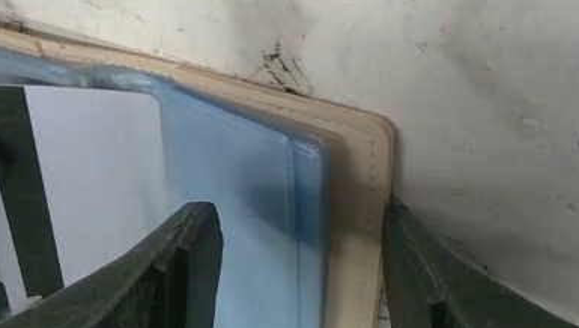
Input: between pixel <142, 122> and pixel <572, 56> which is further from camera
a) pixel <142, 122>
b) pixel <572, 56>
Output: a)
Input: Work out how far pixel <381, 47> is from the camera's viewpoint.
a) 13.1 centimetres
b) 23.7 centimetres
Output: a)
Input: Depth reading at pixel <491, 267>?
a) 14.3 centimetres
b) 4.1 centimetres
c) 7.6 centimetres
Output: a)
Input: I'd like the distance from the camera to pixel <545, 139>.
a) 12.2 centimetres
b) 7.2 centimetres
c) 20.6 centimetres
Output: a)
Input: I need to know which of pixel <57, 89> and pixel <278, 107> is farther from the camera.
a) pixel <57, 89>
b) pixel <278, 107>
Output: a)
